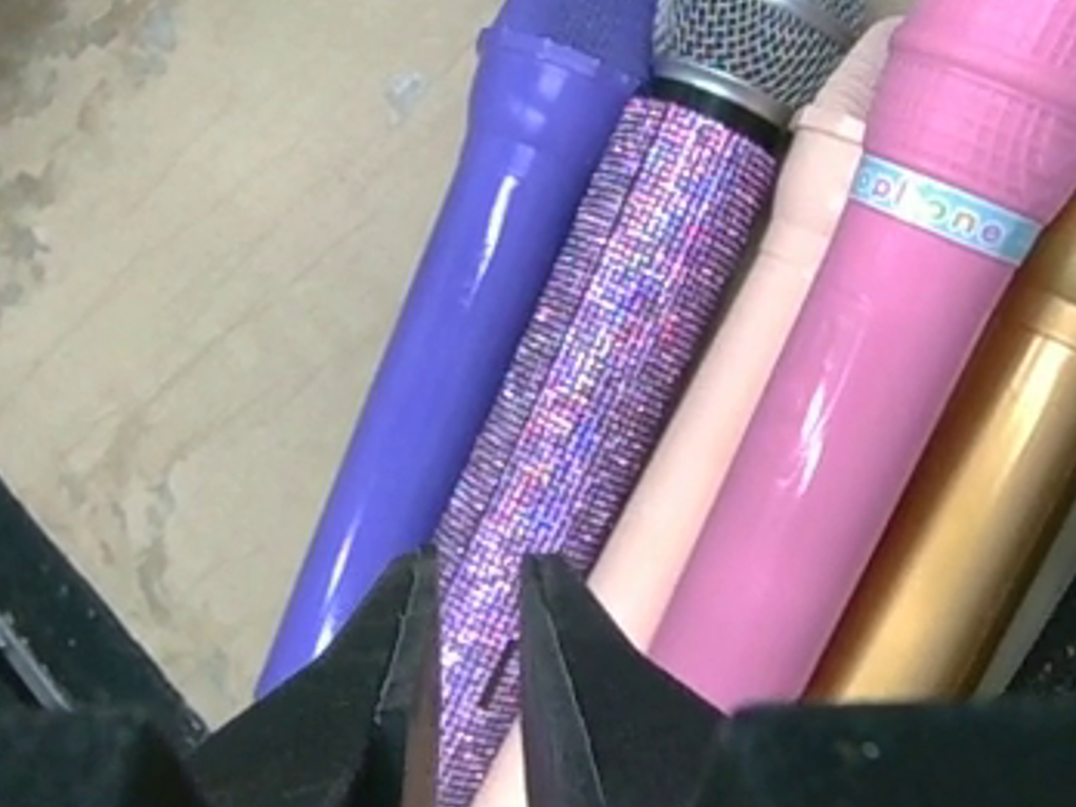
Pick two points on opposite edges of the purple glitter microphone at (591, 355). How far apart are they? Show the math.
Real size ≈ 4.0 cm
Opposite edges: (530, 324), (676, 398)
Apparent size = sqrt((676 - 530)^2 + (398 - 324)^2) = 164 px
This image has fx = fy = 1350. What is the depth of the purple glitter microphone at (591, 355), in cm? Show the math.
Depth = focal length * real size / apparent size = 1350 * 4.0 / 164 = 32.9 cm
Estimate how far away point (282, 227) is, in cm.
41.8
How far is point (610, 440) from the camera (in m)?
0.318
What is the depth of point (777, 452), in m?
0.266
